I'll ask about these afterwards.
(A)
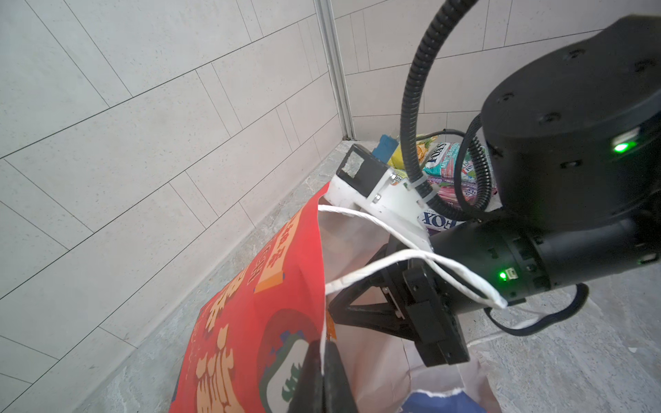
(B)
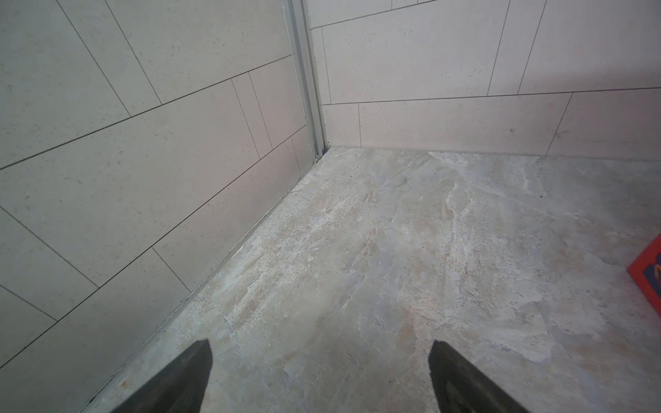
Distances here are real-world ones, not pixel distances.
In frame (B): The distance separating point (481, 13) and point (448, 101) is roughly 10.7 cm.
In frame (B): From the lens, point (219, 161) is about 33.4 cm away.
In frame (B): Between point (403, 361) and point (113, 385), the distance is 26.1 cm.
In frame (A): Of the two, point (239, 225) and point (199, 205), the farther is point (239, 225).
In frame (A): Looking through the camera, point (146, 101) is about 39.7 cm away.
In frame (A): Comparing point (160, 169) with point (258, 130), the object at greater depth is point (258, 130).
